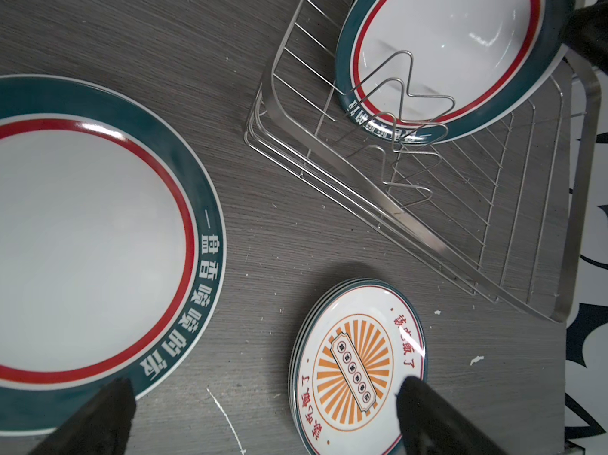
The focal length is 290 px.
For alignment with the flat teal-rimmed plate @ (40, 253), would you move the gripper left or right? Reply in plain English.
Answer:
Horizontally, the flat teal-rimmed plate @ (40, 253) is offset from the gripper to the left.
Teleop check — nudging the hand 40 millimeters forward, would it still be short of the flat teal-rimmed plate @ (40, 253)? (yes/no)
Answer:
Yes
